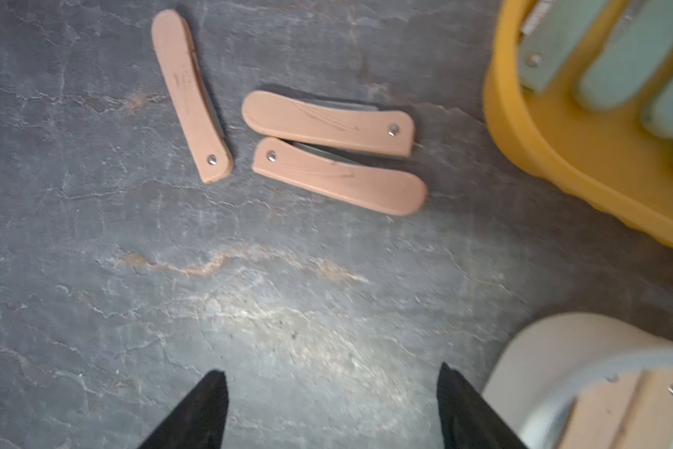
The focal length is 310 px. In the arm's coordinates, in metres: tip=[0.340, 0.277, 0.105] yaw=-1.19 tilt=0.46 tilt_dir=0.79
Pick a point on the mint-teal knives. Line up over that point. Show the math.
Mint-teal knives: at (662, 39)
Spot straight below the gripper: (358, 300)
Error right in the picture ≈ 0.134 m
Error up in the picture ≈ 0.121 m
Picture right, in the arm's axes = (cos(yaw), sin(yaw)) = (cos(-1.19), sin(-1.19)) = (0.372, -0.928)
Picture up, in the arm's axes = (-sin(yaw), cos(yaw)) = (0.928, 0.372)
Move = error right × picture right + error up × picture up = 0.134 × (0.372, -0.928) + 0.121 × (0.928, 0.372) = (0.162, -0.079) m
New position = tip + move = (0.340, 0.277) + (0.162, -0.079) = (0.502, 0.198) m
Length of the move = √(0.162² + (-0.079)²) = 0.180 m
Lined up before moving (within 0.02 m)? 0.180 ≥ 0.02, so no
